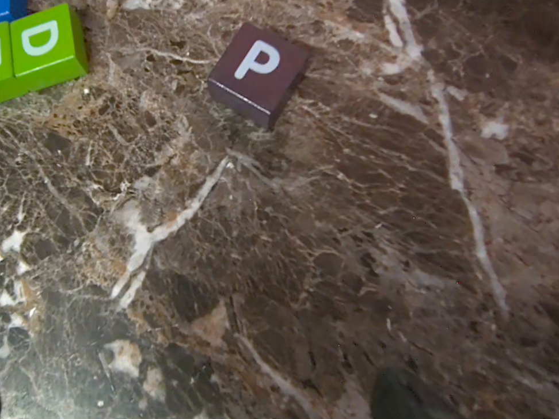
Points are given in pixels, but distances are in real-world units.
Report the point-to-point distance between point column 96, row 66 and point column 67, row 86. Answer in a sentence. -> Point column 96, row 66 and point column 67, row 86 are 17 mm apart.
Point column 270, row 362 — depth? Answer in a sentence. -> From the look of it, point column 270, row 362 is 148 mm from the camera.
Please report the distance between the lens and point column 530, row 146. Answer in a sentence. -> Seen from the camera, point column 530, row 146 lies at a depth of 170 mm.
Can you tell how far point column 295, row 291 is from the camera? Answer in a sentence. -> Point column 295, row 291 appears at a camera distance of 153 mm.
Estimate the distance between the camera and point column 343, row 200. Answer in a sentence. -> From the viewpoint of this photo, point column 343, row 200 is 161 mm away.
Point column 441, row 247 to point column 530, row 146, how far? Answer in a sentence. -> The 3D distance between point column 441, row 247 and point column 530, row 146 comes to 49 mm.
In this picture, how far from the camera is point column 441, row 247? Answer in a sentence. -> Point column 441, row 247 is at a depth of 160 mm.
In this picture, how far from the camera is point column 67, row 86? Answer in a sentence. -> Measured from the camera, point column 67, row 86 is 162 mm away.
